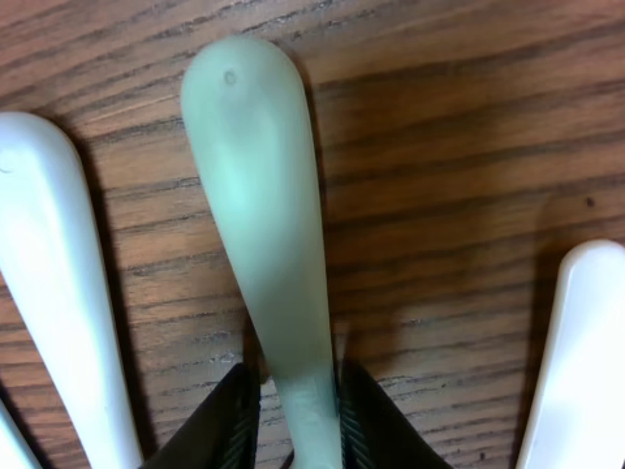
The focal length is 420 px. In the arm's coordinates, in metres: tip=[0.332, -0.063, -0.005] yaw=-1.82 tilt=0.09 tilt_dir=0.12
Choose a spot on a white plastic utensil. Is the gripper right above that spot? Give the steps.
White plastic utensil: pixel (18, 160)
Where the gripper would land: (291, 387)
Offset right in the image ~ -0.048 m
Offset up in the image ~ 0.052 m
Image right, in the arm's axes = (cos(yaw), sin(yaw)) = (cos(-1.82), sin(-1.82)) = (-0.247, -0.969)
Image up, in the arm's axes = (-sin(yaw), cos(yaw)) = (0.969, -0.247)
Move = offset right * image right + offset up * image up = -0.048 * (-0.247, -0.969) + 0.052 * (0.969, -0.247) = (0.062, 0.034) m
Target = tip + move = (0.332, -0.063) + (0.062, 0.034) = (0.394, -0.029) m
Distance to move = sqrt(0.062**2 + 0.034**2) = 0.071 m
Lined up (within 0.02 m)? 0.071 >= 0.02, so no
